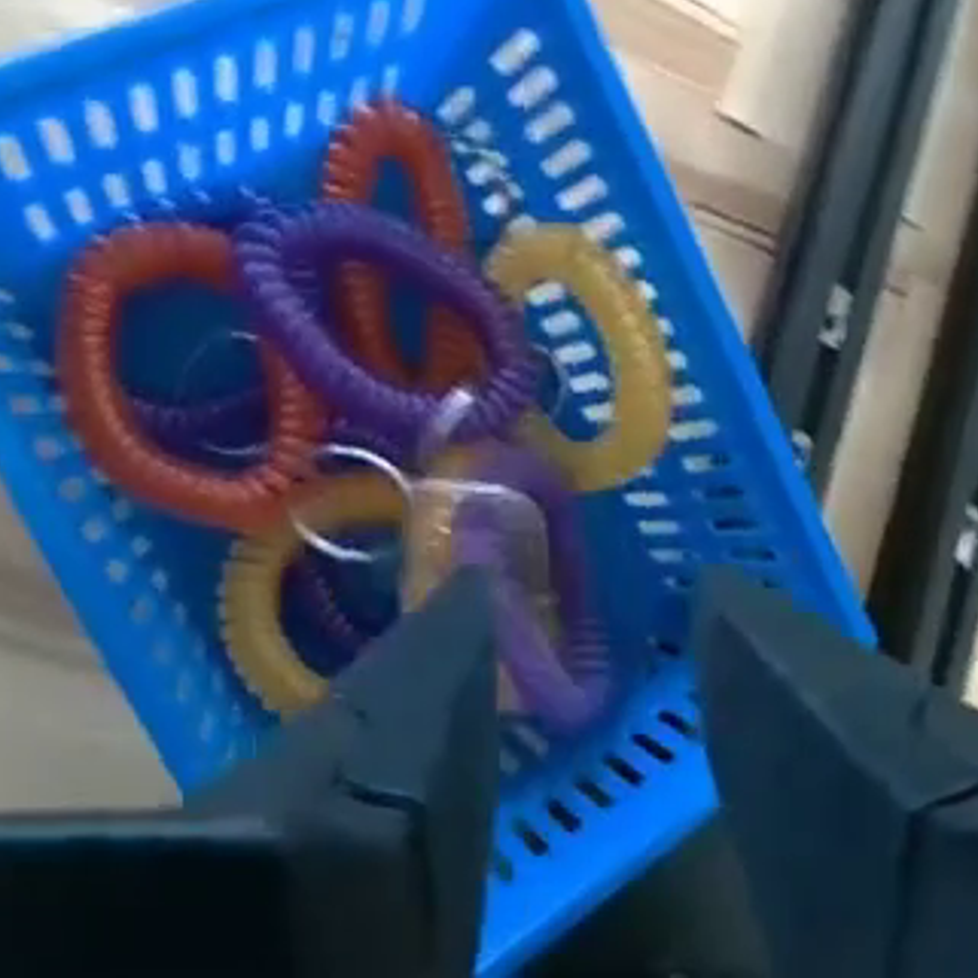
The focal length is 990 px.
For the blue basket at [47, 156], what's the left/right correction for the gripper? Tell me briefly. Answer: About 8.1 centimetres to the left.
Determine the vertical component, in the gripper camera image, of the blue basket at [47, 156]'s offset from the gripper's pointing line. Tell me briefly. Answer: Jog 4.2 centimetres up.
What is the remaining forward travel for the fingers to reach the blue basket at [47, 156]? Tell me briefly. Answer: 5.6 centimetres along the approach axis.
